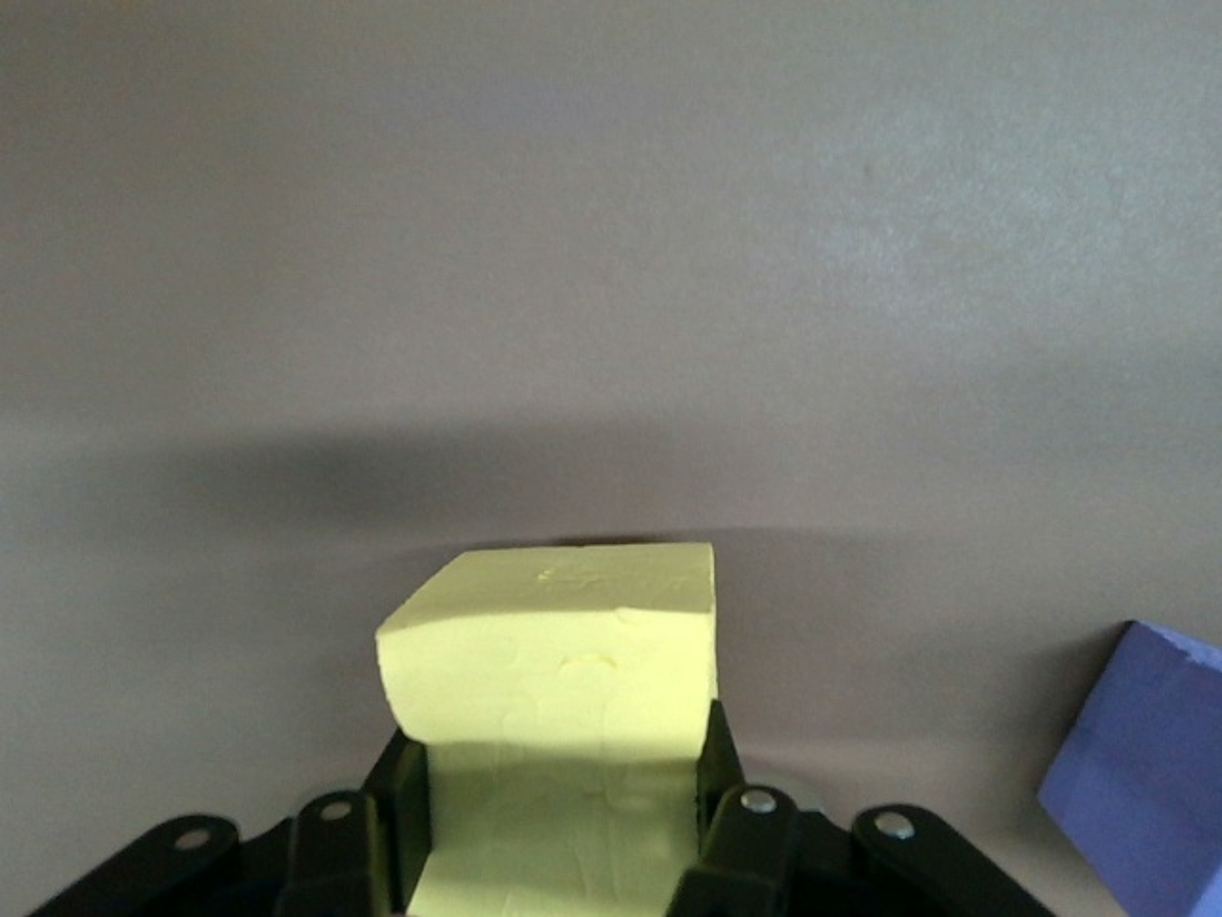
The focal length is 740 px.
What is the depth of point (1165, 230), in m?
0.188
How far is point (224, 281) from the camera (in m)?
0.216
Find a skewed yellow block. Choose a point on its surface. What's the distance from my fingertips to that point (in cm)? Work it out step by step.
Where the fingertips would meet: at (566, 730), depth ≈ 16.4 cm
Skewed yellow block: at (548, 669), depth ≈ 13.7 cm
Ahead = object depth - fingertip depth = 13.7 - 16.4 = -2.7 cm
Right of the fingertips ≈ -0.1 cm
Down from the fingertips ≈ -2.1 cm
Straight-line distance = √(ahead² + right² + down²) = √((-2.7)² + (-0.1)² + (-2.1)²) = 3.4 cm
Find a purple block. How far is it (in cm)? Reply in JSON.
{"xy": [1131, 788], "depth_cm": 17.6}
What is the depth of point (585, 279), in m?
0.205
